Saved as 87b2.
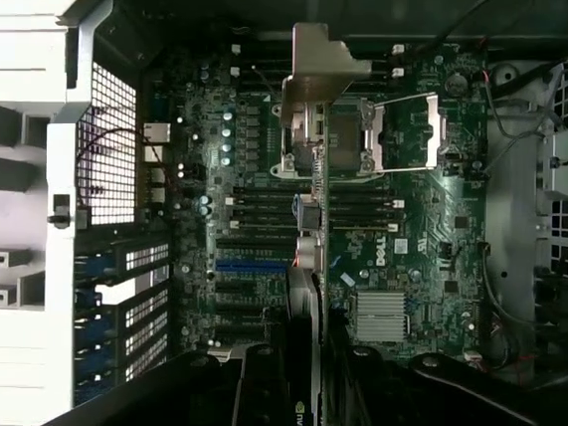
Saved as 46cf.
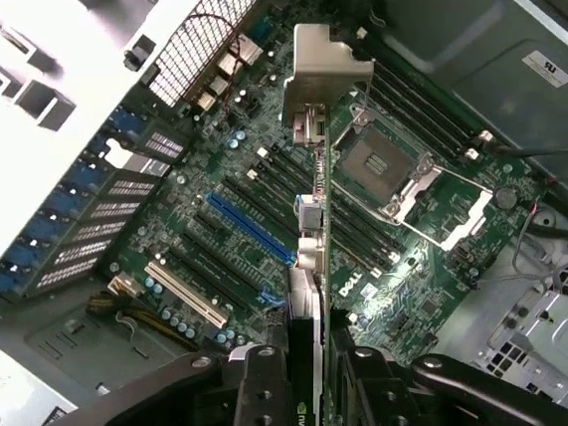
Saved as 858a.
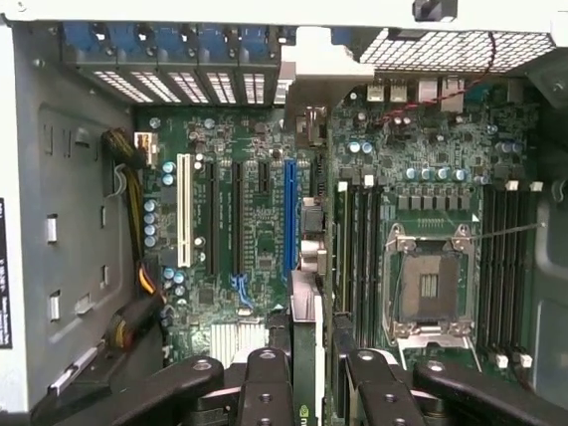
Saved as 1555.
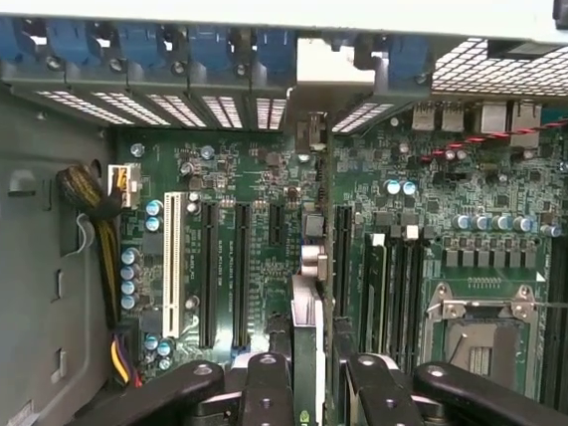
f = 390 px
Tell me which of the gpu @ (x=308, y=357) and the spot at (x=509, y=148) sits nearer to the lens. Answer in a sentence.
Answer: Between the gpu @ (x=308, y=357) and the spot at (x=509, y=148), the one more in the foreground is the gpu @ (x=308, y=357).
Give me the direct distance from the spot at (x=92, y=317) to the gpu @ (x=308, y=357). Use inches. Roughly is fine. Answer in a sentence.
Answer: A string stretched from the spot at (x=92, y=317) to the gpu @ (x=308, y=357) would measure 6 inches.
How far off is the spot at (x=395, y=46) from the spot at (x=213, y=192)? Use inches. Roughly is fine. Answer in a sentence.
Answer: The spot at (x=213, y=192) and the spot at (x=395, y=46) are 6 inches apart.
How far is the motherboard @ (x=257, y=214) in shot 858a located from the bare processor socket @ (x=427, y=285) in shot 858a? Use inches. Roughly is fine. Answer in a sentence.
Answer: The vector from the motherboard @ (x=257, y=214) in shot 858a to the bare processor socket @ (x=427, y=285) in shot 858a has a length of 6 inches.
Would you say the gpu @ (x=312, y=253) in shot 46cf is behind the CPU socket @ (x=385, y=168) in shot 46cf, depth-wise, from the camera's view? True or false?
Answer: false
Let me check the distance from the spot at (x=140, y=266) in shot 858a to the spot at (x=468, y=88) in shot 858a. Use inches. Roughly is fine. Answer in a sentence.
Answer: The distance from the spot at (x=140, y=266) in shot 858a to the spot at (x=468, y=88) in shot 858a is 11 inches.
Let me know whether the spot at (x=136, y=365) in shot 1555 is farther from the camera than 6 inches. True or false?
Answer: true
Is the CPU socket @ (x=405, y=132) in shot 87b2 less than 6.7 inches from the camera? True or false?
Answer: false
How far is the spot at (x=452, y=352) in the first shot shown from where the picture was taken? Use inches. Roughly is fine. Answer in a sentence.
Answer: Measured from the camera, the spot at (x=452, y=352) in the first shot shown is 14 inches away.
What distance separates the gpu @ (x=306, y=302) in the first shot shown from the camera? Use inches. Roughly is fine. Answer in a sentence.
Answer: The gpu @ (x=306, y=302) in the first shot shown lies at roughly 6 inches from the camera.
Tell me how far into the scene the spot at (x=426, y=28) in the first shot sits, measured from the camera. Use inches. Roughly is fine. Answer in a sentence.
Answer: The spot at (x=426, y=28) in the first shot is at a depth of 13 inches.
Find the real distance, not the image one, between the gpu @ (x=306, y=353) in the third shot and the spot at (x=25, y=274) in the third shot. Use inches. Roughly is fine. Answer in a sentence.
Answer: From the gpu @ (x=306, y=353) in the third shot to the spot at (x=25, y=274) in the third shot it is 5 inches.
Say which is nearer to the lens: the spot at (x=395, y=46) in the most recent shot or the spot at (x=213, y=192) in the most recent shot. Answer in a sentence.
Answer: Looking at the spot at (x=395, y=46) in the most recent shot and the spot at (x=213, y=192) in the most recent shot, the camera sits closer to the spot at (x=395, y=46) in the most recent shot.
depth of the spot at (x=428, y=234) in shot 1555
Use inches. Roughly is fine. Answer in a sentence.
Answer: The spot at (x=428, y=234) in shot 1555 sits 9 inches from the camera.
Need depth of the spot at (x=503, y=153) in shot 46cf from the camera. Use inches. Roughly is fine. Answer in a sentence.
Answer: The spot at (x=503, y=153) in shot 46cf sits 13 inches from the camera.
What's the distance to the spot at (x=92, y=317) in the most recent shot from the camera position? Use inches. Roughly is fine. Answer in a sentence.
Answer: Looking through the camera, the spot at (x=92, y=317) in the most recent shot is about 9 inches away.
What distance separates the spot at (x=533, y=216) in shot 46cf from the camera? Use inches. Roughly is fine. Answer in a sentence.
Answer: Looking through the camera, the spot at (x=533, y=216) in shot 46cf is about 15 inches away.
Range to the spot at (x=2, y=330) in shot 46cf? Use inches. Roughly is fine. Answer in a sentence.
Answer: Measured from the camera, the spot at (x=2, y=330) in shot 46cf is 9 inches away.
